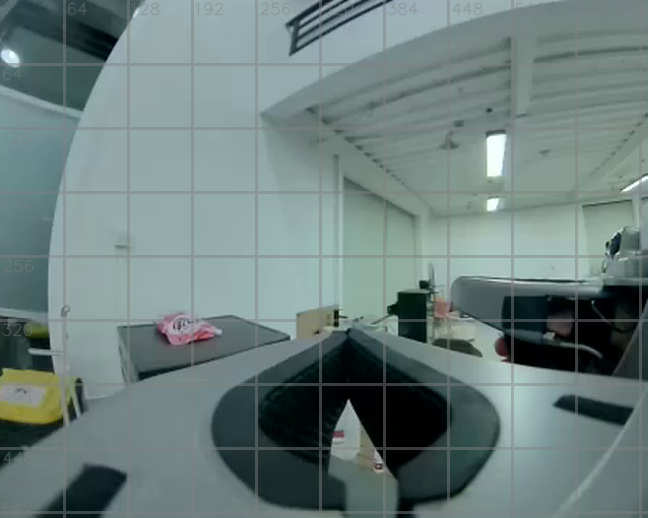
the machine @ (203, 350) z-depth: 79 cm
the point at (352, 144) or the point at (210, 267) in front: the point at (210, 267)
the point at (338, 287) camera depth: 260 cm
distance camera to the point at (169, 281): 129 cm
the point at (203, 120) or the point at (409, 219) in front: the point at (203, 120)
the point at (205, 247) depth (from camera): 146 cm
